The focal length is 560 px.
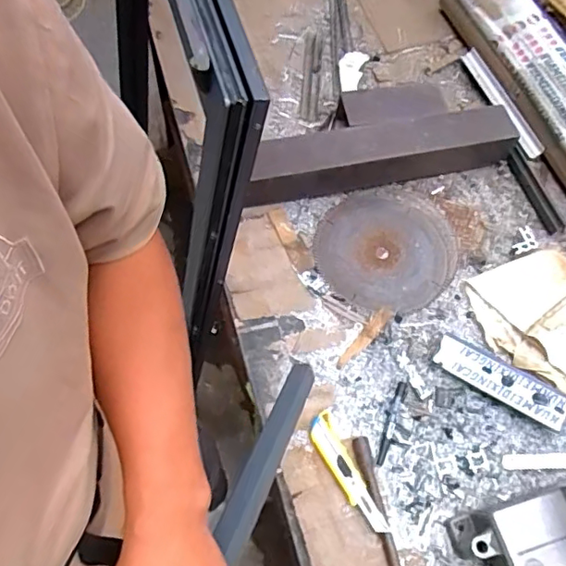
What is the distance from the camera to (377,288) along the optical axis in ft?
3.18

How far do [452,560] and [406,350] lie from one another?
31.2cm

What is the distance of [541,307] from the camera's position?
95.8 centimetres

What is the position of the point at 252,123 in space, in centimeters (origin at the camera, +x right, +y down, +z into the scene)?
(-3.2, -16.9, 59.9)

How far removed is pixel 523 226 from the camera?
104.8 cm

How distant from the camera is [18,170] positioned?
0.881 ft

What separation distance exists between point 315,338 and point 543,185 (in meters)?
0.54

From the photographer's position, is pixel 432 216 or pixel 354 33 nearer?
pixel 432 216

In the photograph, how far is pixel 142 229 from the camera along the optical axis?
0.42 meters

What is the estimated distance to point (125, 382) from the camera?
0.42 metres

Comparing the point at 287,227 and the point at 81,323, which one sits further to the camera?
the point at 287,227

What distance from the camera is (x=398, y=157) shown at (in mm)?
1010

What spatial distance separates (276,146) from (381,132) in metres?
0.20

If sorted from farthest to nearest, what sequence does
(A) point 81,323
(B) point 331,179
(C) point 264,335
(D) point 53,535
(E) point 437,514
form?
(B) point 331,179, (C) point 264,335, (E) point 437,514, (D) point 53,535, (A) point 81,323

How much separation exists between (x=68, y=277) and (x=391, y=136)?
2.642 ft

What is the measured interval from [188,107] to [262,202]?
0.831 feet

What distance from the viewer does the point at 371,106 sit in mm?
1051

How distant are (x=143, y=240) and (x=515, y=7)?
3.320ft

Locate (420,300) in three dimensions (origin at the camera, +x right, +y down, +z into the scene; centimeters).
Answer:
(23.6, 2.9, 97.2)

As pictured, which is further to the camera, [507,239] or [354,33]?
[354,33]

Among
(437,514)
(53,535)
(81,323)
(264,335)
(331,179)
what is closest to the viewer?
(81,323)

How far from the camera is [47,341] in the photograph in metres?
0.32

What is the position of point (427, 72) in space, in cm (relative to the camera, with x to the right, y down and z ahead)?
(30.8, -44.7, 120.1)
